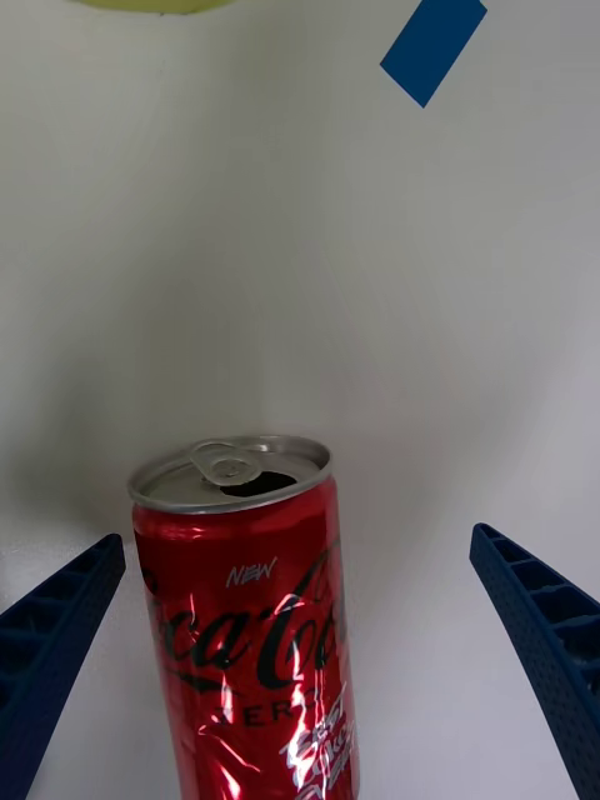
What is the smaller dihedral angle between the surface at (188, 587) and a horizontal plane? ~36 deg
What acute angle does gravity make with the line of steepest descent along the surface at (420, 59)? ~89 deg
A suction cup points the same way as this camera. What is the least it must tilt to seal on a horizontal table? ~19 deg
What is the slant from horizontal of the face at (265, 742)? ~9 deg
